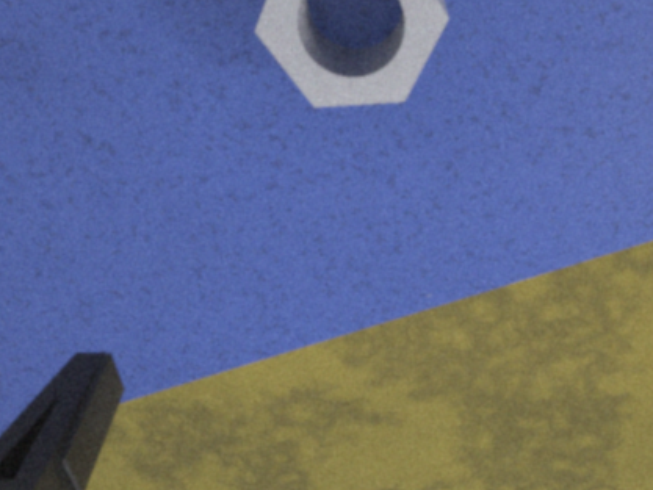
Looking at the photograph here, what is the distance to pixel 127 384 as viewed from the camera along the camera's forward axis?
25.6cm

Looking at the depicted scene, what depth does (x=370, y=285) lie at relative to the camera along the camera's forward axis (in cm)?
21.7

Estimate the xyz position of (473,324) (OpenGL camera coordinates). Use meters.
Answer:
(0.053, -0.029, -0.225)

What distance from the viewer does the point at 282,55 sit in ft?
0.497

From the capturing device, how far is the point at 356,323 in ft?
0.746

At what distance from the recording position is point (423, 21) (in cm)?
14.3

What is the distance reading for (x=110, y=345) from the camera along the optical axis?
0.800ft

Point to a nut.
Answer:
(329, 60)

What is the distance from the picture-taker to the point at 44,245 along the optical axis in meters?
0.218

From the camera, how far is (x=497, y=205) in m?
0.194
